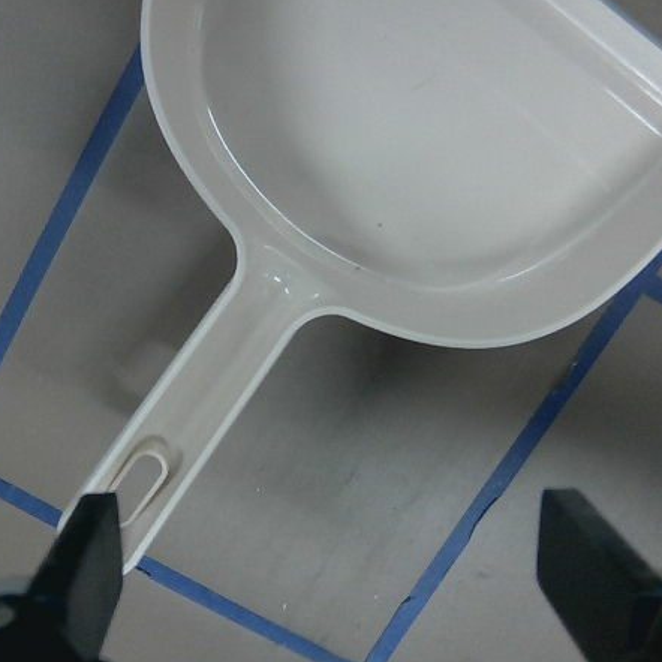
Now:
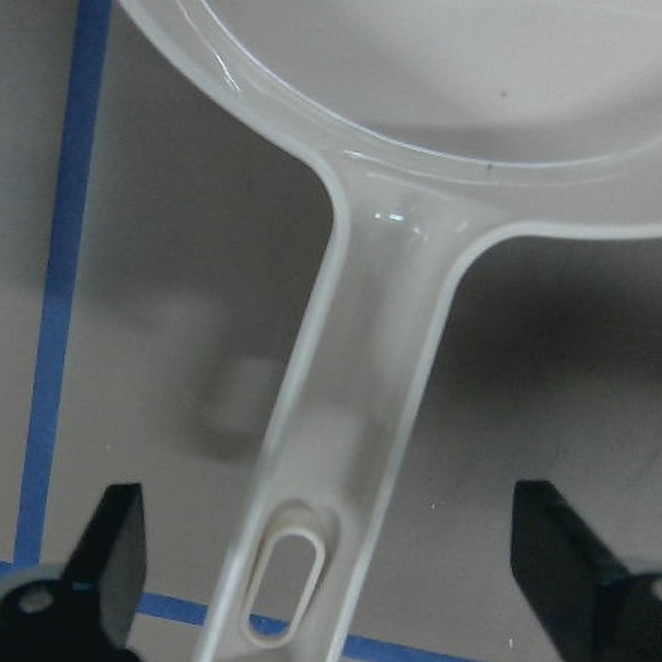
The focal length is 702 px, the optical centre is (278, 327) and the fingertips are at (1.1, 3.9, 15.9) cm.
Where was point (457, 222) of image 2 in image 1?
[312, 293]
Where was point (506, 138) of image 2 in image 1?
[373, 254]
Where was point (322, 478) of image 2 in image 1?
[180, 429]
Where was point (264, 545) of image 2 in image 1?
[131, 456]
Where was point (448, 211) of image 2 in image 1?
[308, 284]
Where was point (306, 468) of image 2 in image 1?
[170, 420]
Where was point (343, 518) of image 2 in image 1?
[185, 457]
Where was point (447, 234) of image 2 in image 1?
[303, 298]
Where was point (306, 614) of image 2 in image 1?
[143, 510]
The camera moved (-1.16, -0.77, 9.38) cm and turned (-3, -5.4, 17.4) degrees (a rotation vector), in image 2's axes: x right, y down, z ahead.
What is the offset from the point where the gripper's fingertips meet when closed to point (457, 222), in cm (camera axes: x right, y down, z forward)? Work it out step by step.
Same point in image 1: (312, 293)
Lens distortion: small
With the camera's turn undone = (312, 293) rotated by (3, 5.4, -17.4) degrees = (361, 237)
Disparity in x = 361 − 457 = -96 px
Pixels from centre = 361 − 278 = 83 px
Depth = (focal length × move right − pixels from centre × move ahead) / disparity = (702 × (-1.16) − 83 × 9.38) / (-96) = (-814.32 − 778.54) / (-96) = -1592.86 / (-96) = 16.6 cm
Right of the camera = (x − centre x) × depth / focal length = (457 − 278) × 16.6 / 702 = 4.2 cm
Down from the camera = (y − centre y) × depth / focal length = (222 − 327) × 16.6 / 702 = -2.5 cm
From the fingertips = (right, down, depth) − fingertips = (4.2, -2.5, 16.6) − (1.1, 3.9, 15.9) = (3.1, -6.4, 0.7) cm
Between the fingers? no
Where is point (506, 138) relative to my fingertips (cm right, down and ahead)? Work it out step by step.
Same point in image 1: (373, 254)
Lens distortion: small
With the camera's turn undone = (373, 254) rotated by (3, 5.4, -17.4) degrees = (409, 180)
Disparity in x = 409 − 506 = -97 px
Pixels from centre = 409 − 278 = 131 px
Depth = (focal length × move right − pixels from centre × move ahead) / disparity = (702 × (-1.16) − 131 × 9.38) / (-97) = (-814.32 − 1228.78) / (-97) = -2043.1 / (-97) = 21.1 cm
Right of the camera = (x − centre x) × depth / focal length = (506 − 278) × 21.1 / 702 = 6.9 cm
Down from the camera = (y − centre y) × depth / focal length = (138 − 327) × 21.1 / 702 = -5.7 cm
From the fingertips = (right, down, depth) − fingertips = (6.9, -5.7, 21.1) − (1.1, 3.9, 15.9) = (5.8, -9.6, 5.2) cm
Between the fingers? no
